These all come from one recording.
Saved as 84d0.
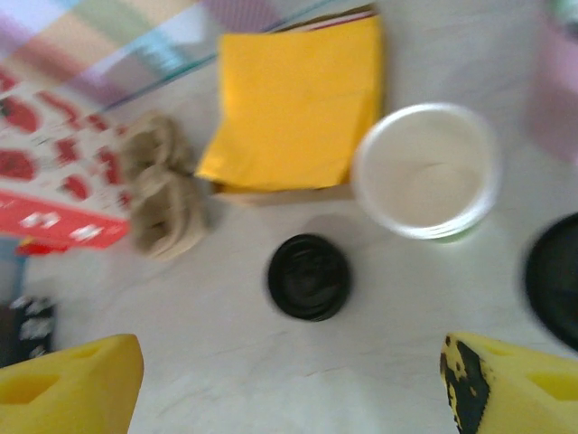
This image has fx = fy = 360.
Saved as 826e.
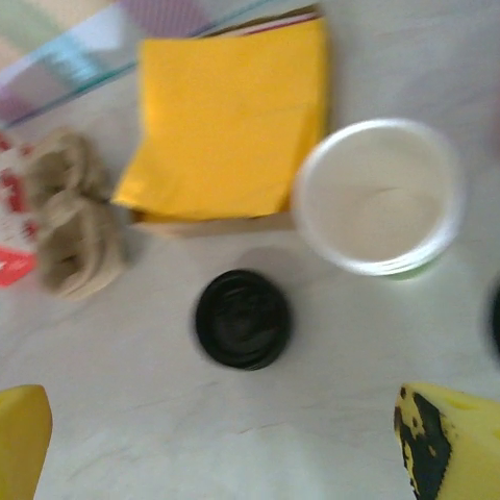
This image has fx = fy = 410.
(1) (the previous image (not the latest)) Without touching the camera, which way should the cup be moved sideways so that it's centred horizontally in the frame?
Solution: left
